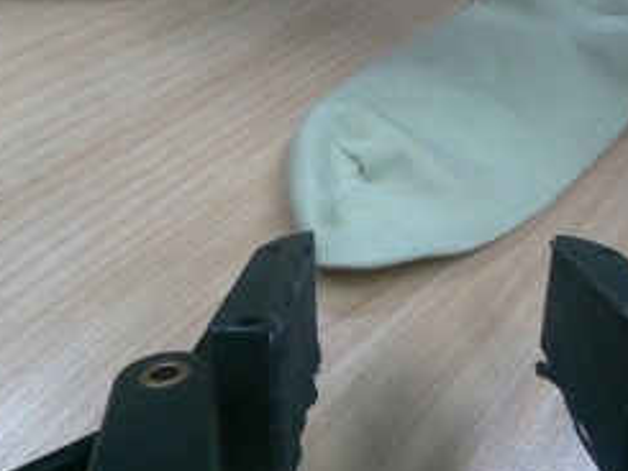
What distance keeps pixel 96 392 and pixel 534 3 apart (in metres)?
0.214

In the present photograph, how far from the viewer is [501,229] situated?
0.488 feet

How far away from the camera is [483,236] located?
147 millimetres

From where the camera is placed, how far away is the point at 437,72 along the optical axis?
191 millimetres

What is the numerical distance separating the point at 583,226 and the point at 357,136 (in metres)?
0.071

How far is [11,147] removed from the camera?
0.160 meters

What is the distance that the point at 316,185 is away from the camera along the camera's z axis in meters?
0.155

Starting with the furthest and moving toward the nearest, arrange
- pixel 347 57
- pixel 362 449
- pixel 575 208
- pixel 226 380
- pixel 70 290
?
1. pixel 347 57
2. pixel 575 208
3. pixel 70 290
4. pixel 362 449
5. pixel 226 380

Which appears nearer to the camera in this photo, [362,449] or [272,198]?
[362,449]

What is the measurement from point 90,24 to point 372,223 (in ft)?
0.397

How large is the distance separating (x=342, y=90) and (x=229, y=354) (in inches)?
5.00

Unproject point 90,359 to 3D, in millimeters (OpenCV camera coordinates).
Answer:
(-47, 27, 123)

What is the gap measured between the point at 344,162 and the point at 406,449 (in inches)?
3.23

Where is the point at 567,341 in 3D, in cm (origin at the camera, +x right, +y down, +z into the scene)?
(4.3, 1.8, 8.9)

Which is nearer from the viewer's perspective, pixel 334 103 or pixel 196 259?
pixel 196 259

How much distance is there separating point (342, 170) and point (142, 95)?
6.6 centimetres

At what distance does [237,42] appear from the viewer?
0.195 metres

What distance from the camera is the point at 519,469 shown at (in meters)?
0.110

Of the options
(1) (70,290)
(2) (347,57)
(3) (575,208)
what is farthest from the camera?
(2) (347,57)

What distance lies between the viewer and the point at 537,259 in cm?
14.6

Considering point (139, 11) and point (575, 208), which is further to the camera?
point (139, 11)

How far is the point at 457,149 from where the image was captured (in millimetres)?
167

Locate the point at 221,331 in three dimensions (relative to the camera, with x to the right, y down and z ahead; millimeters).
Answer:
(-11, 12, 72)
